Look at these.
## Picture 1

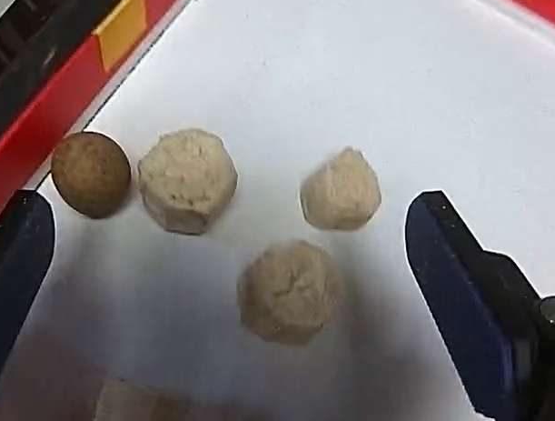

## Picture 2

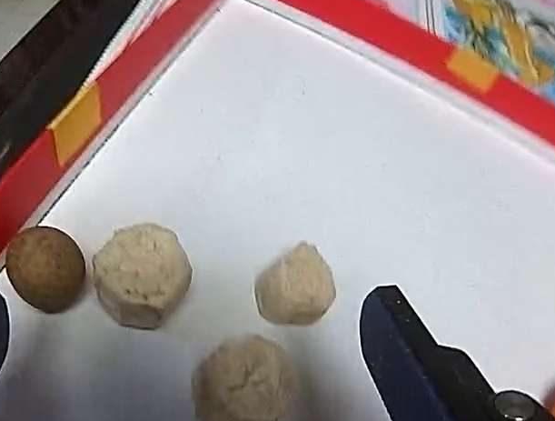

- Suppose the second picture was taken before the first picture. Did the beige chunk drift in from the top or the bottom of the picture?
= the bottom
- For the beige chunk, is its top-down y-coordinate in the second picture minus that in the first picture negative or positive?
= positive
